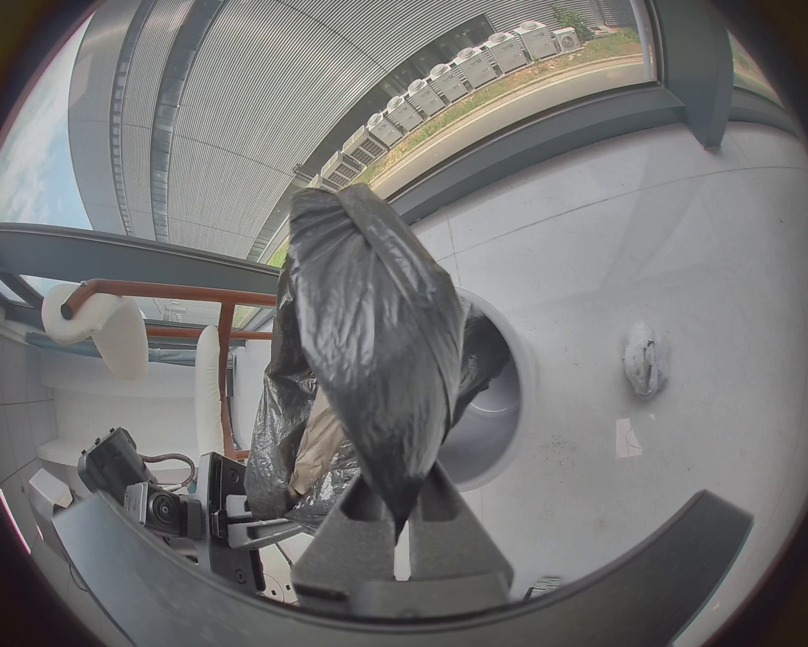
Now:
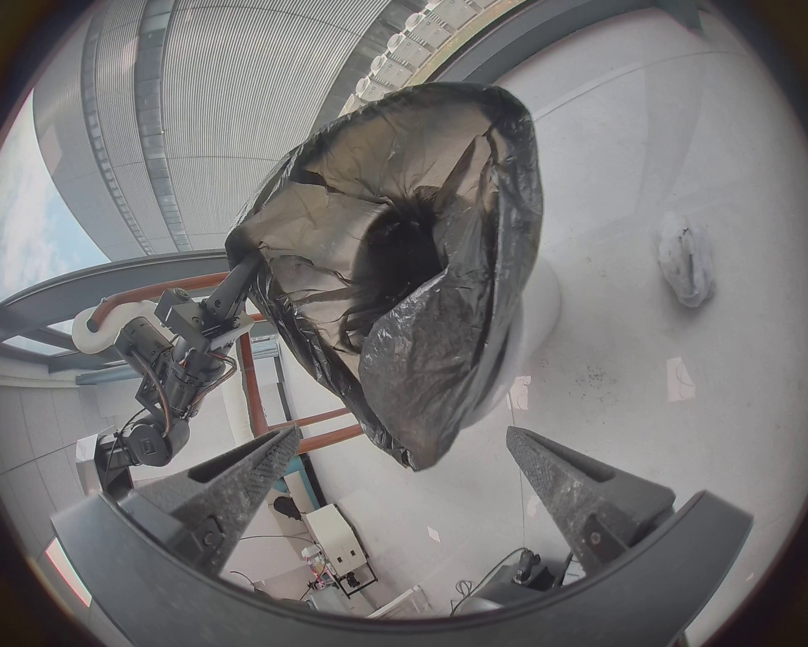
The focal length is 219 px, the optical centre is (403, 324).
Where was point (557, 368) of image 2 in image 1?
[526, 435]
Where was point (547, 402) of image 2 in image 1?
[514, 463]
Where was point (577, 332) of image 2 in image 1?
[547, 407]
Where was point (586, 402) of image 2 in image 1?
[548, 464]
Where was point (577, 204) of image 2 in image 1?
[564, 302]
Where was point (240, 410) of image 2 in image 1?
[214, 444]
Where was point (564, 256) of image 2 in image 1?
[546, 343]
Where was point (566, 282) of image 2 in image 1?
[544, 365]
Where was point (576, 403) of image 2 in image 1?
[540, 465]
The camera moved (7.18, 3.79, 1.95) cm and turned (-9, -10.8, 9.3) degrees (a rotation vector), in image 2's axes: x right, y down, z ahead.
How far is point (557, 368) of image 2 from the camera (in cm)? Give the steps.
Match in image 1: (526, 435)
Lens distortion: too large to triangulate
Estimated depth ≈ 29.5 cm
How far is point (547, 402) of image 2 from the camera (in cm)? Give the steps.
Match in image 1: (514, 463)
Lens distortion: too large to triangulate
Estimated depth ≈ 31.0 cm
